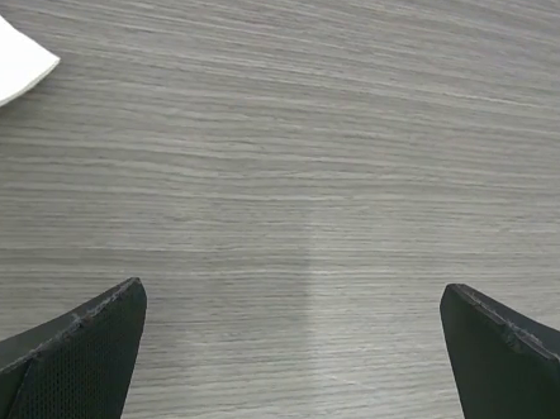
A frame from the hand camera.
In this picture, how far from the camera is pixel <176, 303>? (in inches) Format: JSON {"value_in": 8.9}
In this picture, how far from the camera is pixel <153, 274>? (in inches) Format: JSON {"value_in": 8.8}
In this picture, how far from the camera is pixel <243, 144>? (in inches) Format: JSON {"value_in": 9.7}
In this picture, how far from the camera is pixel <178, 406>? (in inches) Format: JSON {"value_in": 8.6}
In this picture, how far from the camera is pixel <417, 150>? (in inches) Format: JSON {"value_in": 10.9}
